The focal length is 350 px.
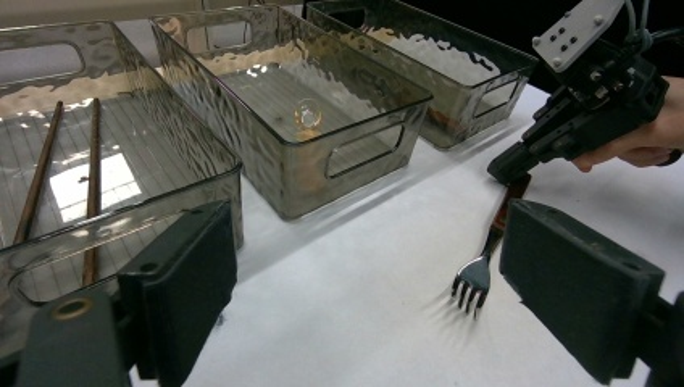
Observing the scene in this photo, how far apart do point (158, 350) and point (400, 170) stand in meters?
0.300

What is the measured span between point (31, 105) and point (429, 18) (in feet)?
1.584

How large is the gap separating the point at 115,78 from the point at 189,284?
0.384 metres

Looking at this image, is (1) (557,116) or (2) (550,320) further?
(1) (557,116)

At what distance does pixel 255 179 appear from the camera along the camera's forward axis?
29.1 centimetres

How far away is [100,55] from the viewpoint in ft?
1.140

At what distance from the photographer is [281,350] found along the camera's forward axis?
0.676 ft

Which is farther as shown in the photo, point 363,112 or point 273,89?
point 273,89

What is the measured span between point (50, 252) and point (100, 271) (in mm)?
74

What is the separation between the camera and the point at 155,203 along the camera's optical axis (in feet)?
0.586

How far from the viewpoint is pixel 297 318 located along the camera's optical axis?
0.729ft

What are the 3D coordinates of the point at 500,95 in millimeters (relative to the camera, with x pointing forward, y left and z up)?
(389, -177, 110)

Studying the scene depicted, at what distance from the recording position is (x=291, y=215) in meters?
0.273

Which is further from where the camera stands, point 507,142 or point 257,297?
point 507,142

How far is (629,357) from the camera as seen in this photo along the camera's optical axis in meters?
0.065

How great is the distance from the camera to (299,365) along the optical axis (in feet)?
0.661

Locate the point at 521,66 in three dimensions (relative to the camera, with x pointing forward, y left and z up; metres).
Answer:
(0.421, -0.218, 0.154)

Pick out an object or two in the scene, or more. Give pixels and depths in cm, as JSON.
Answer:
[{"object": "fork", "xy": [484, 258], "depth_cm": 26.3}]
